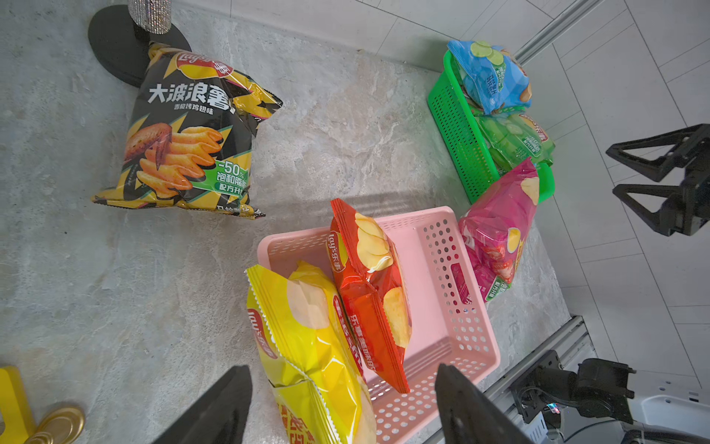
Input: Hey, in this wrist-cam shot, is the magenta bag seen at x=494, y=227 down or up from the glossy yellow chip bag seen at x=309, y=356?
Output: Up
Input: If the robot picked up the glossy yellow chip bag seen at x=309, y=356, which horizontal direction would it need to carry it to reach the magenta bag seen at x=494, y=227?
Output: Right
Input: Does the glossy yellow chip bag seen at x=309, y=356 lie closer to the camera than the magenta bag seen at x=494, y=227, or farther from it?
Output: Closer
